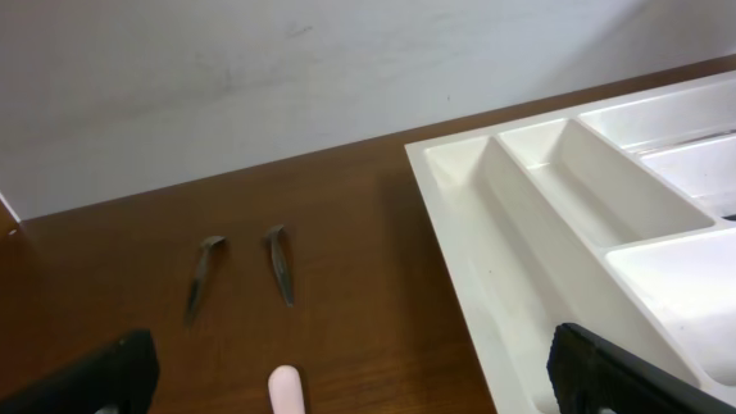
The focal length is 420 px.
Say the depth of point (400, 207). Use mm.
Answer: 447mm
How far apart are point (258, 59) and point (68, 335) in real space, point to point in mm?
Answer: 386mm
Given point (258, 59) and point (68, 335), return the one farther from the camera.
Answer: point (258, 59)
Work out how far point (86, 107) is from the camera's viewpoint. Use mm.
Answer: 564mm
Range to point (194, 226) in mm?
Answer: 509mm
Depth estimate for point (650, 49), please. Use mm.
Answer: 591mm
